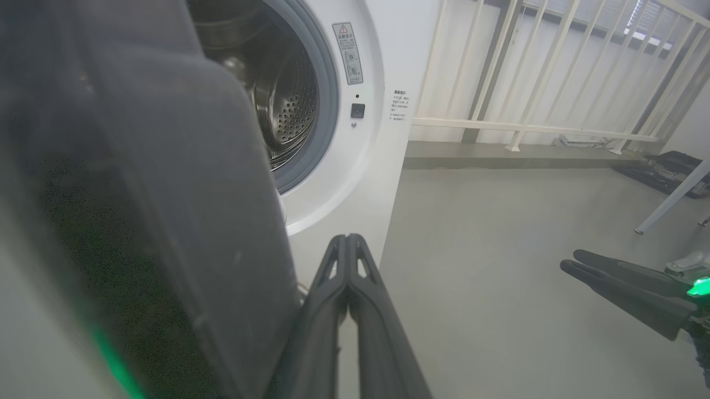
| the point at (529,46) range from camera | 48.7 inches |
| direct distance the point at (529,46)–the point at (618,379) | 51.1 inches |
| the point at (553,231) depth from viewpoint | 41.3 inches |
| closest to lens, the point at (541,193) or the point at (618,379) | The point at (618,379) |
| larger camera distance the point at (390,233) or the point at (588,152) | The point at (588,152) |
